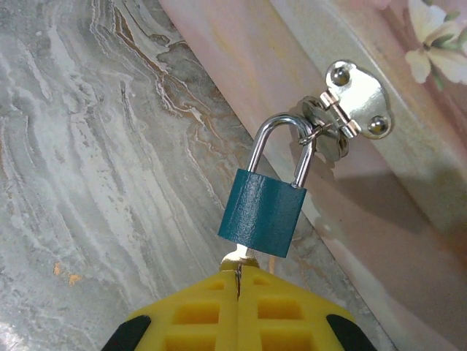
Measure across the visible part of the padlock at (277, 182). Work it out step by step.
Actual span ≈ 2.2 cm
Endpoints: (238, 170), (305, 192)
Apparent span = √((305 - 238)² + (192 - 170)²) = 71 px
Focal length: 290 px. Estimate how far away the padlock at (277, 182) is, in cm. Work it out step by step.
Depth = focal length × actual span / apparent span = 290 × 2.2 / 71 = 9.0 cm
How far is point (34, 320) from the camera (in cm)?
10.9
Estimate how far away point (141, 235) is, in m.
0.12
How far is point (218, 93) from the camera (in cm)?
14.9
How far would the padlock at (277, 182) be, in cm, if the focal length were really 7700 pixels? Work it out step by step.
Depth = focal length × actual span / apparent span = 7700 × 2.2 / 71 = 238.6 cm
